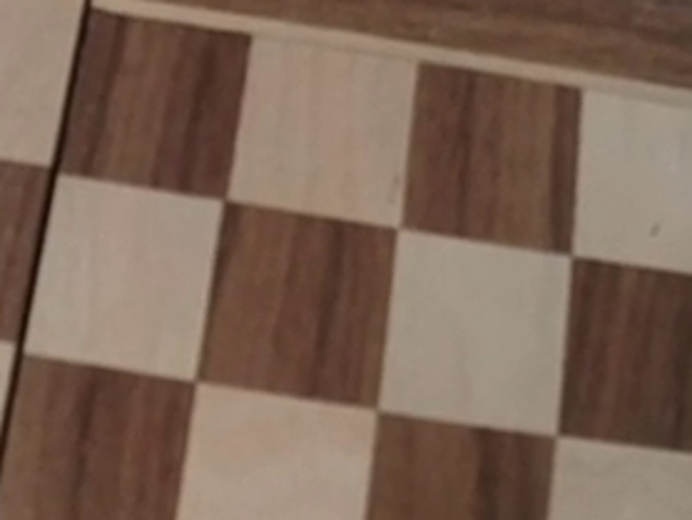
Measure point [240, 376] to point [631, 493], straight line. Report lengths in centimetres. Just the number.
7
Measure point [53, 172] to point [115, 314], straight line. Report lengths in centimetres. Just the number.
3
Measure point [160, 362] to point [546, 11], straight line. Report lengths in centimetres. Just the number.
9
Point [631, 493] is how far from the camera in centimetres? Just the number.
21
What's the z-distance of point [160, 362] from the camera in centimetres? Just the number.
20
